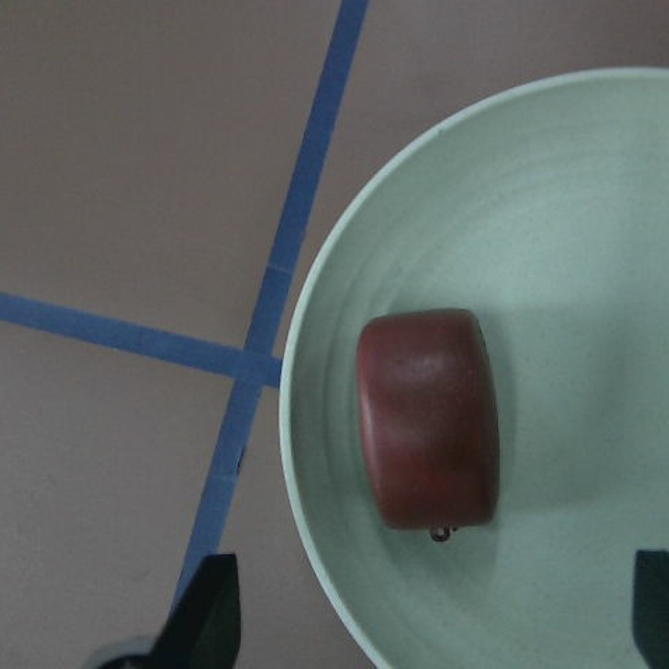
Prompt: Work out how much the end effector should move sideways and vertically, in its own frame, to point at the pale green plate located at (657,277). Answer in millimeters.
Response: It's 74 millimeters right and 71 millimeters up in the gripper's frame.

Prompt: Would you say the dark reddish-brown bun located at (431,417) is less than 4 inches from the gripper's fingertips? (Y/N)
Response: Y.

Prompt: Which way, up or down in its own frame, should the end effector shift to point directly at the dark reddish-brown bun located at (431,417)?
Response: Go up.

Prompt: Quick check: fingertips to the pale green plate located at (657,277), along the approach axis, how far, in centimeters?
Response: The pale green plate located at (657,277): 5.0 centimeters.

